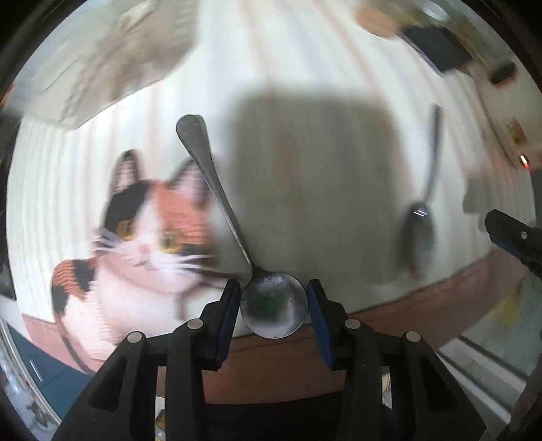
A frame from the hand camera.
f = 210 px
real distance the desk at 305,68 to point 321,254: 0.156 m.
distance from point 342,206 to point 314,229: 0.026 m.
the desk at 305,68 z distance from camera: 0.138 m.
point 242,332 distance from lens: 0.136 m.
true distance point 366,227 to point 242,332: 0.117 m.
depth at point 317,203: 0.138 m.
